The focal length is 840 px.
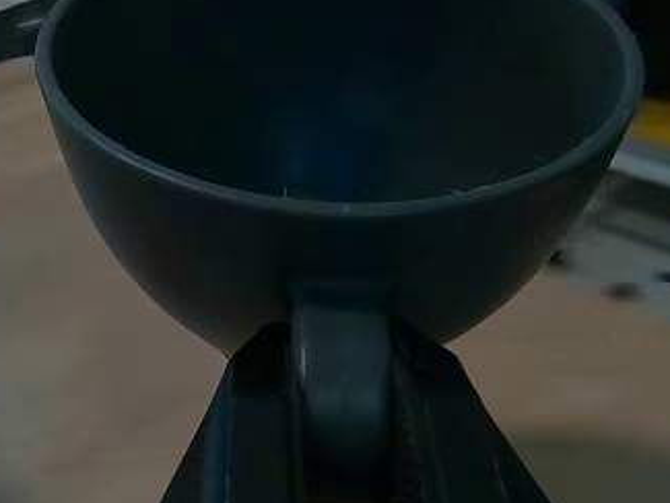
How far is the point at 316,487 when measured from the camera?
89 millimetres

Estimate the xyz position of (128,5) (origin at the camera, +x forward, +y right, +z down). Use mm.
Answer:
(144, -36, -43)

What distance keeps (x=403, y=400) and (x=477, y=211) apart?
0.078 feet

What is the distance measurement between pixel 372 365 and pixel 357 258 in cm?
1.3

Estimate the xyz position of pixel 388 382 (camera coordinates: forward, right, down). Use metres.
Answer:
(0.091, 0.005, 0.014)

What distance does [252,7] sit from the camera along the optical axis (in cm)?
16.2

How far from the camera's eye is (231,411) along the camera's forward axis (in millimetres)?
82

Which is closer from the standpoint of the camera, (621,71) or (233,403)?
(233,403)

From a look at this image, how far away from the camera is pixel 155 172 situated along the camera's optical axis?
0.311 ft

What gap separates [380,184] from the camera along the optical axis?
17.5 cm

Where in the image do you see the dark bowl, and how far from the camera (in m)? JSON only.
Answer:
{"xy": [343, 106], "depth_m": 0.173}

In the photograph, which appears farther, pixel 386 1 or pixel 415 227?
pixel 386 1

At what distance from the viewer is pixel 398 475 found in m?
0.085

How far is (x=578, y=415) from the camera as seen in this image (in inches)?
8.97

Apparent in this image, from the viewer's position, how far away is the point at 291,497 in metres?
0.073

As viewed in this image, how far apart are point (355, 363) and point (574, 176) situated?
3.5 centimetres
